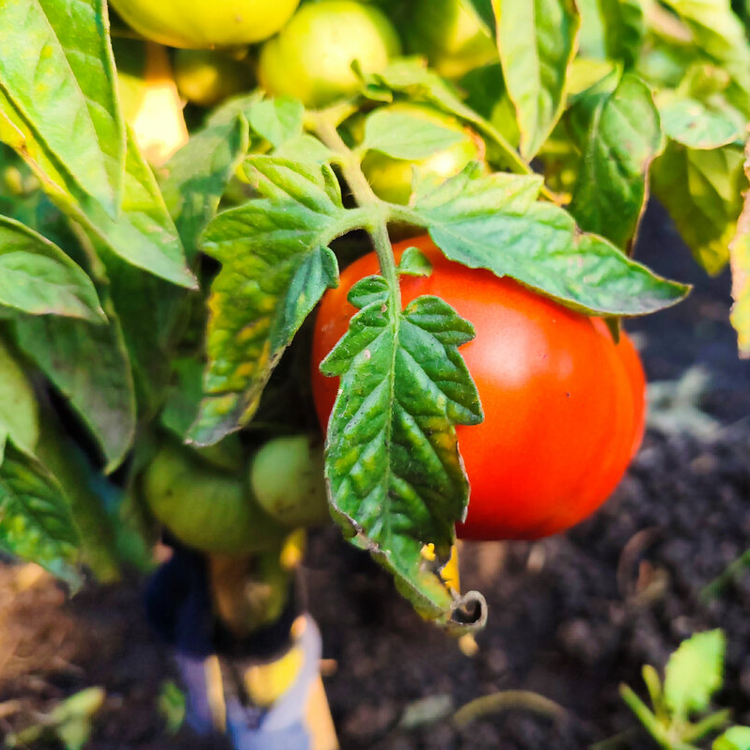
distant one of the tomato leaf @ x=400, y=435, the green unripe tomato @ x=207, y=504 = green unripe tomato
depth reading for point x=282, y=402 (cm) = 32.4
front-most of the ripe red tomato @ x=521, y=397, point x=177, y=602 = ripe red tomato @ x=521, y=397
viewer distance to point x=543, y=275 (cm) = 26.4
camera depth of point x=148, y=491 (cm) = 34.1
